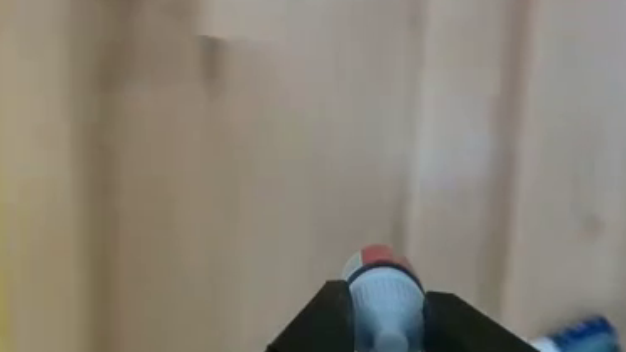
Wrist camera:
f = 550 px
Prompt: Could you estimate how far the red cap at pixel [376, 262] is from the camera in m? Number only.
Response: 0.113

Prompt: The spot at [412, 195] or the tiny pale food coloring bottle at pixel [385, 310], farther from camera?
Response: spot at [412, 195]

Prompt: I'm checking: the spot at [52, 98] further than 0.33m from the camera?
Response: No

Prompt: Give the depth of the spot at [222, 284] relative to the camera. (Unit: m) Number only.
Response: 0.228

